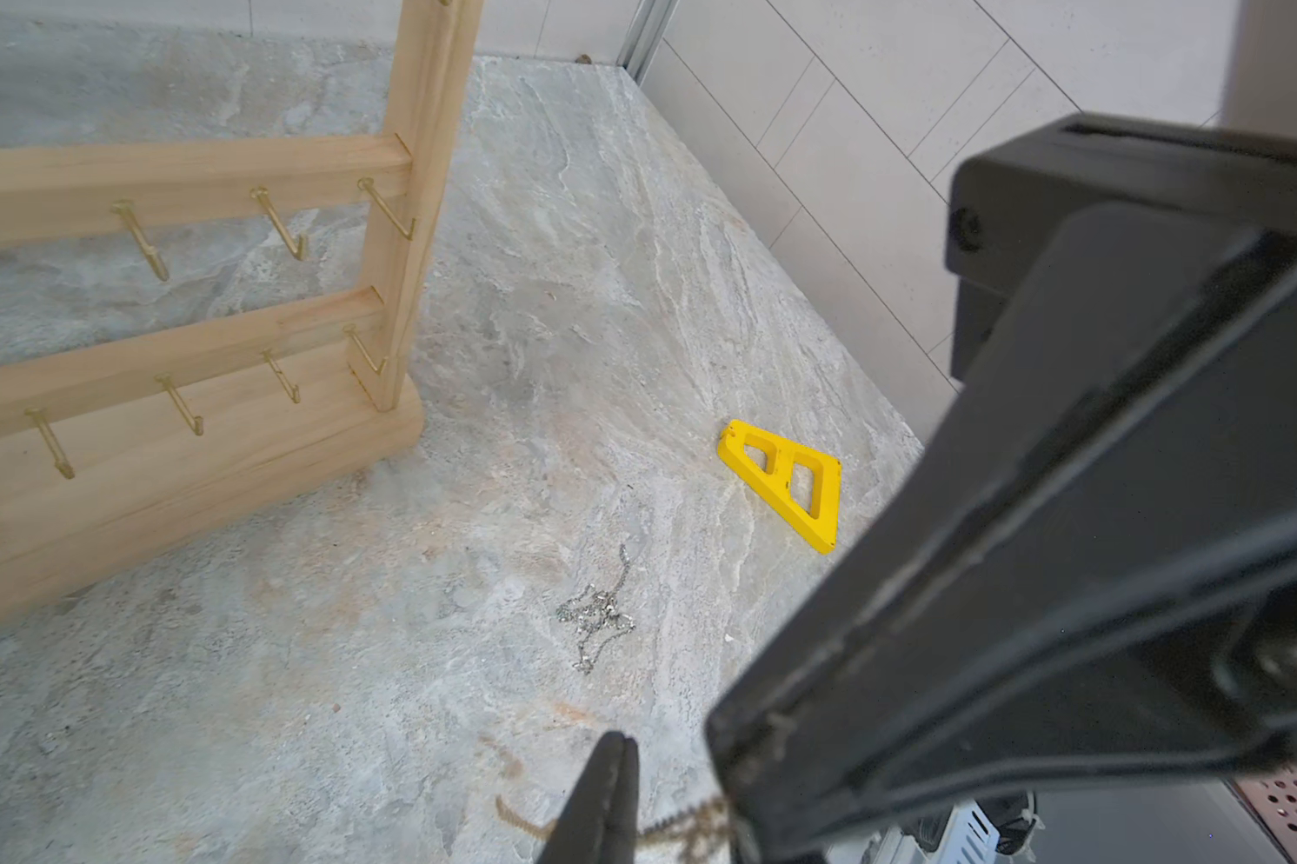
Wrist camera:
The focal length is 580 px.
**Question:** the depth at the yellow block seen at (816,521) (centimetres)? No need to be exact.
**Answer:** Looks like 49 centimetres.

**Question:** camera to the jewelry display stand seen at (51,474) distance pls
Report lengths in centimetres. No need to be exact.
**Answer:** Depth: 26 centimetres.

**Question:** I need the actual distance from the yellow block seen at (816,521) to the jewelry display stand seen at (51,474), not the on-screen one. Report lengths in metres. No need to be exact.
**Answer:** About 0.46 metres apart.

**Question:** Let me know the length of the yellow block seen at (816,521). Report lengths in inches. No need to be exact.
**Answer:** About 5 inches, I think.

